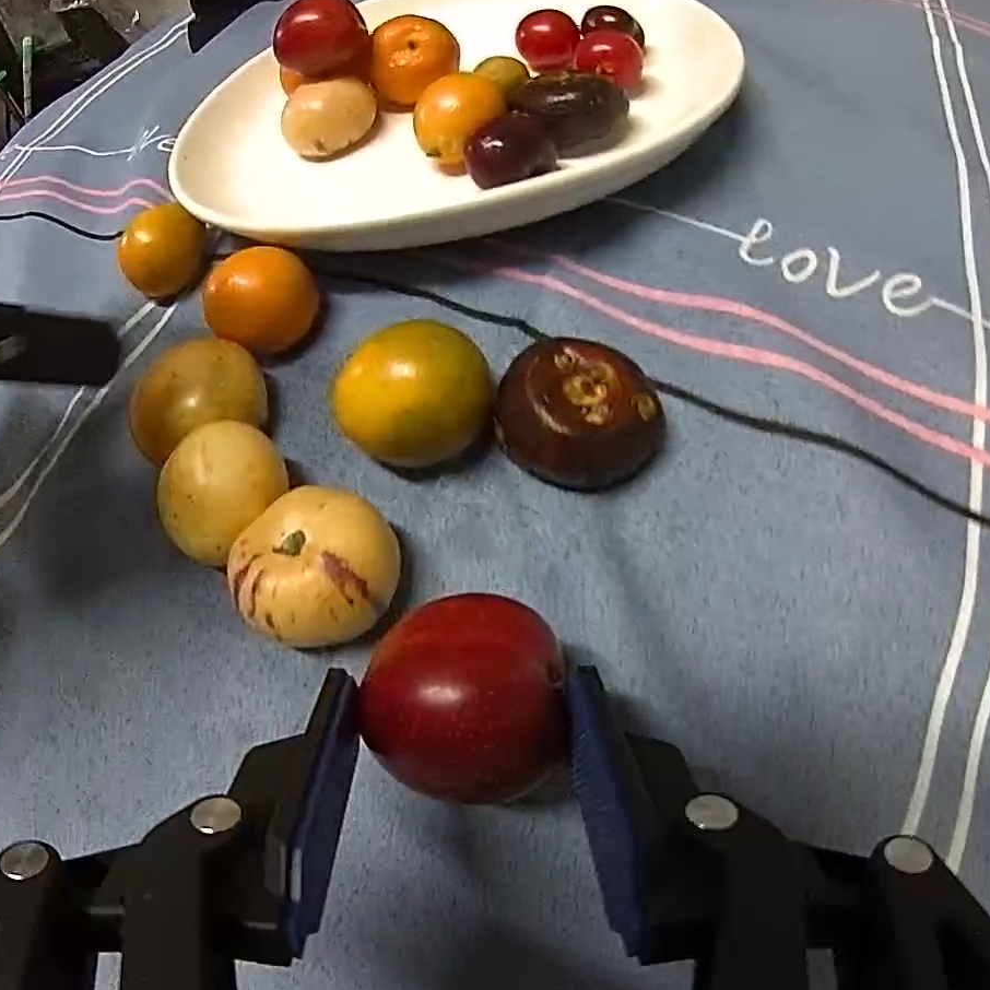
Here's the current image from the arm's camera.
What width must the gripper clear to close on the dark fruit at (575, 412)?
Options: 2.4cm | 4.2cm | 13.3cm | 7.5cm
4.2cm
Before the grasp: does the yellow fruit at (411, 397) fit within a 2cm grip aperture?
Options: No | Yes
No
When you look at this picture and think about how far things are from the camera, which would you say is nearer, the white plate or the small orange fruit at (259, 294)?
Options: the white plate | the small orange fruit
the small orange fruit
